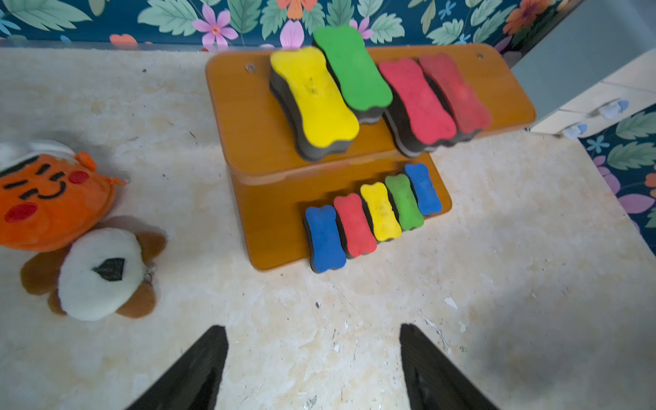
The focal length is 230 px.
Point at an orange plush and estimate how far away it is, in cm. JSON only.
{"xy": [55, 195], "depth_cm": 19.1}
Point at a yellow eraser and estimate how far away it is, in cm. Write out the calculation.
Pixel: (374, 192)
Edges: (372, 184), (390, 239)
Apparent size = √((390 − 372)² + (239 − 184)²) = 58 px
True size ≈ 6.8 cm
Depth = focal length × true size ÷ apparent size = 230 × 6.8 ÷ 58 = 27.0 cm
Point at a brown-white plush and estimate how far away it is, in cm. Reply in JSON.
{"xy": [92, 275], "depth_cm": 19.4}
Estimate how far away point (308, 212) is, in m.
0.26
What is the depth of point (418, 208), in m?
0.30
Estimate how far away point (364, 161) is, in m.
0.17
